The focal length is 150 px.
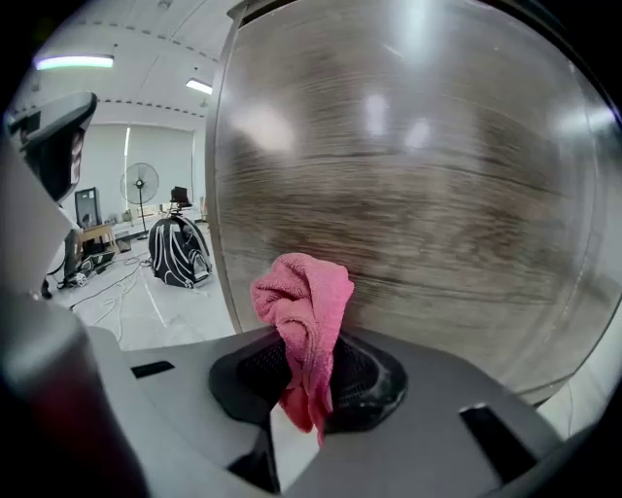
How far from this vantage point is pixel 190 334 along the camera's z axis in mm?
429

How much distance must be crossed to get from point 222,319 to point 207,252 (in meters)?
0.463

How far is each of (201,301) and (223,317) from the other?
0.191 m

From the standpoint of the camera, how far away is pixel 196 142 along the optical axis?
2772mm

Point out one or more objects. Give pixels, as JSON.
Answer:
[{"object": "pink cloth", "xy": [303, 321]}]

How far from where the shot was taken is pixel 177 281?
2.145 ft

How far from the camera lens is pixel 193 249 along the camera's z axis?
676 millimetres

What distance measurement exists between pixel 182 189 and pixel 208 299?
2.059 ft

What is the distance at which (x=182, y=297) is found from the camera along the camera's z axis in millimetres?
616

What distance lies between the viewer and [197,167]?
302.5cm

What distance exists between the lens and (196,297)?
638 mm

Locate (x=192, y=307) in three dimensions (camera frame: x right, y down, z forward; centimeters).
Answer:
(-57.0, 27.6, 56.3)

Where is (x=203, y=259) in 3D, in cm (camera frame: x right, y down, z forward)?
(-63.2, 5.3, 74.3)

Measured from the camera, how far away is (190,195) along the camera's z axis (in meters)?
3.126
